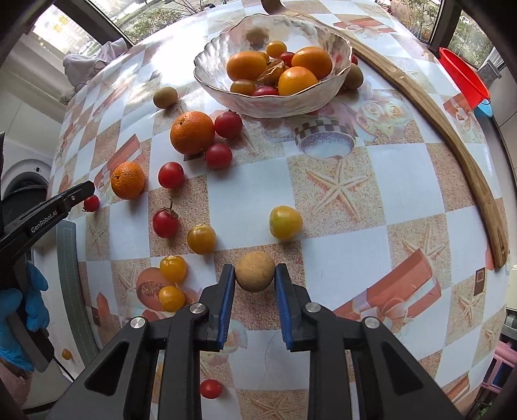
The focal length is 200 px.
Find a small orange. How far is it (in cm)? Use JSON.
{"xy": [128, 180], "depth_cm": 15.0}
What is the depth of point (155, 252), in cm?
16.0
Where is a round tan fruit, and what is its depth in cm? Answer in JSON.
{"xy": [255, 271], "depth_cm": 11.0}
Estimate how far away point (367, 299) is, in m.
0.12
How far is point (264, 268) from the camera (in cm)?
11.1
